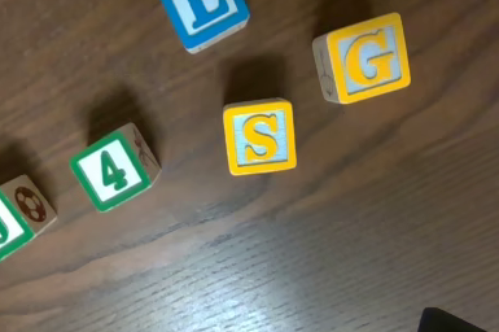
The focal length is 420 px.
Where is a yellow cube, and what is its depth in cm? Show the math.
Location: (362, 57)
Endpoints: (353, 25), (373, 96)
Apparent size = √((373 - 353)² + (96 - 25)²) = 74 px
Actual size ≈ 3.0 cm
Distance from the camera = focal length × actual size / apparent size = 420 × 3.0 / 74 = 17.0 cm
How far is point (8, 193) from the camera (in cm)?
20.6
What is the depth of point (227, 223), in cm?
22.9
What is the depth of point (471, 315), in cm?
23.4
